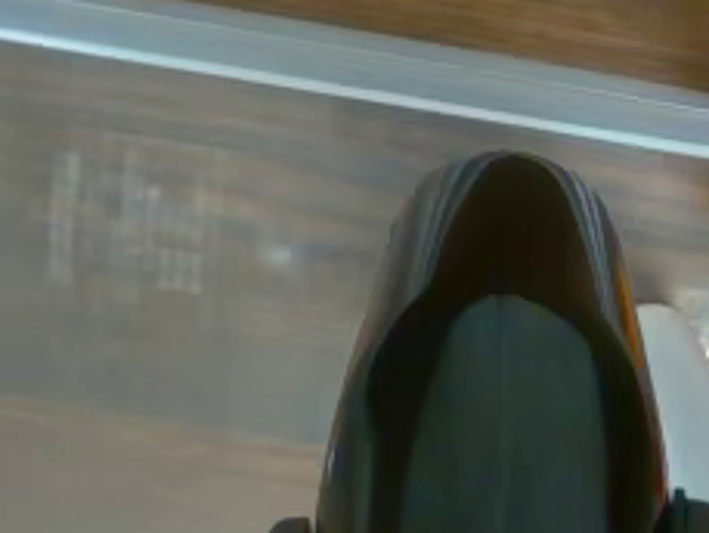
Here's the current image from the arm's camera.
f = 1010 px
Seen from the camera, of the spot at pixel [274, 1] and the spot at pixel [60, 491] the further one is the spot at pixel [60, 491].
Measured in 3D, the distance from the spot at pixel [326, 237] to the spot at pixel [7, 379] is 9.8 cm.
In this image, the depth of the spot at pixel [7, 221] is roughly 26.7 cm.
The z-distance from the camera to the spot at pixel [326, 237] is 26.2 cm.
The z-distance from the camera to the spot at pixel [221, 295] is 27.0 cm.
The Euclidean distance from the spot at pixel [60, 491] to the spot at pixel [221, 295] measures 7.8 cm.
The estimated depth of the spot at pixel [17, 488] from the camera is 29.6 cm.
